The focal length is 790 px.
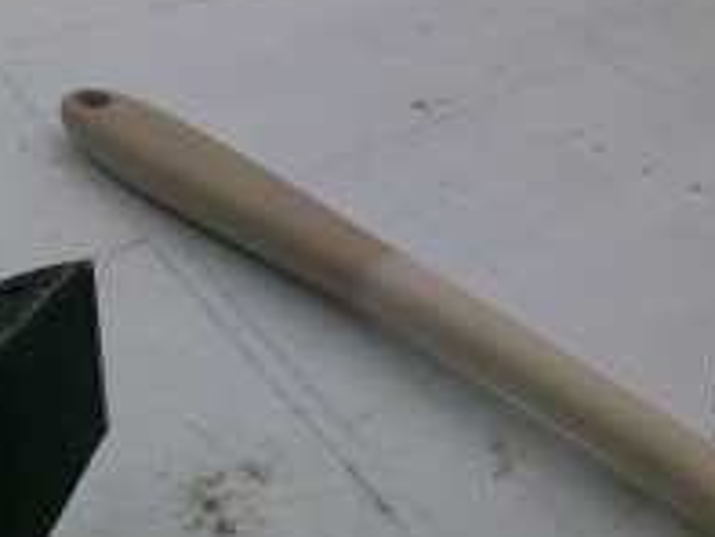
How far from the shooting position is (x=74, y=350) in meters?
0.092

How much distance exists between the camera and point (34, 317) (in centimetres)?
8.2

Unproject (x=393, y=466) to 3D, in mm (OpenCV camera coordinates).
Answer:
(7, 39, 154)

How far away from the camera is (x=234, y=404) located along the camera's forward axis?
0.163 metres

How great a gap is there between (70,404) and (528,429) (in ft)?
0.331

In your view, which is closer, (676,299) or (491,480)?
(491,480)

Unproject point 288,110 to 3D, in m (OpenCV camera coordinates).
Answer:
(-0.022, -0.051, 0.252)

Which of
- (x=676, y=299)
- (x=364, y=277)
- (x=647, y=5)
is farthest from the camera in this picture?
(x=647, y=5)

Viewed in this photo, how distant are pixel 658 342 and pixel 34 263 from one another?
5.95 inches

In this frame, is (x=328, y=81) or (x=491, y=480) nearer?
(x=491, y=480)

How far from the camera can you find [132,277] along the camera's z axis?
0.190 metres

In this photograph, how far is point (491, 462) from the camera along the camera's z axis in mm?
156

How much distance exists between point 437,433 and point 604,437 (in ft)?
0.106

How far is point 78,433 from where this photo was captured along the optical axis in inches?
3.65

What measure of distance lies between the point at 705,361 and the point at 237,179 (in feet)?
0.389

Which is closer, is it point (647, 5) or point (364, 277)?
point (364, 277)

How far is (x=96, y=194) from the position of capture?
0.701ft

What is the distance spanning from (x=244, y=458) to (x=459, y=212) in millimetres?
97

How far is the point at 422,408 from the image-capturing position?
0.166 metres

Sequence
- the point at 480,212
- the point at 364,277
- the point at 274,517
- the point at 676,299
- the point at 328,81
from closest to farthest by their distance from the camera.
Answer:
the point at 274,517, the point at 364,277, the point at 676,299, the point at 480,212, the point at 328,81

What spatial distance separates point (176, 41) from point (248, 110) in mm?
56

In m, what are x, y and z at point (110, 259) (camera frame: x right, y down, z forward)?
(-0.062, -0.002, 0.195)

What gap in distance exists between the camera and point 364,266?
0.578 feet
